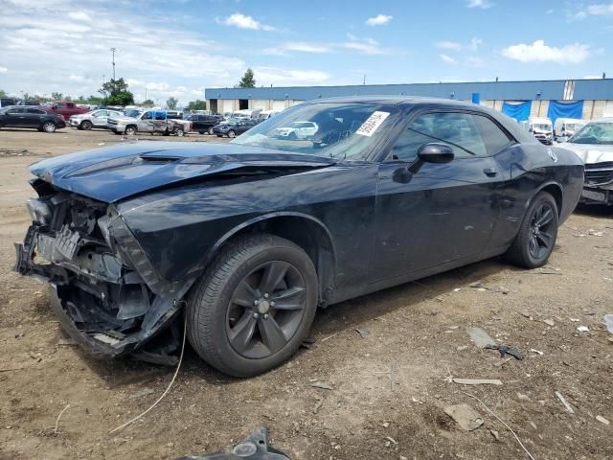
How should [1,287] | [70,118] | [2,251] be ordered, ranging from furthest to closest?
[70,118] → [2,251] → [1,287]

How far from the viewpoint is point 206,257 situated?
2.65m

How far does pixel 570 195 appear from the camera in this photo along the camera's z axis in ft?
17.8

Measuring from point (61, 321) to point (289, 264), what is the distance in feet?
4.85

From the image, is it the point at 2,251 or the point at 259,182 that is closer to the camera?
the point at 259,182

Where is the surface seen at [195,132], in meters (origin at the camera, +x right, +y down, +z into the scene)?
(-8.23, -7.23, 37.94)

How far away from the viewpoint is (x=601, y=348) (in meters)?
3.57

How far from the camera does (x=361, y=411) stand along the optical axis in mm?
2691

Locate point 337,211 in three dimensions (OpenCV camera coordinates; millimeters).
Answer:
(193, -116, 3162)

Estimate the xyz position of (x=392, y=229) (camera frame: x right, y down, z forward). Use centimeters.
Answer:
(59, 0, 349)

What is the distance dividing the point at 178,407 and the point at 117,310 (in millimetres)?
704

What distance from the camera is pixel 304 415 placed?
263 centimetres

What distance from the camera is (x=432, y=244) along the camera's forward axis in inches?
151

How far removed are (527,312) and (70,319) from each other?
337 centimetres

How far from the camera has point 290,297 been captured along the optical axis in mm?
3062

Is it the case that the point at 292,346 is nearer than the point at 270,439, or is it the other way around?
the point at 270,439

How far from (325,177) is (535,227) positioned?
290cm

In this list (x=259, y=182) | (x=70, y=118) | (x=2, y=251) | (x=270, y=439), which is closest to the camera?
(x=270, y=439)

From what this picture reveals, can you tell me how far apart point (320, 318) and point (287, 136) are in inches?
55.5

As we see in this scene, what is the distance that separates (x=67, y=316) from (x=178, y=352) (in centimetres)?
69

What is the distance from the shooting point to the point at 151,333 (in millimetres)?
2602

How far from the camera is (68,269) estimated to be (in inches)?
123
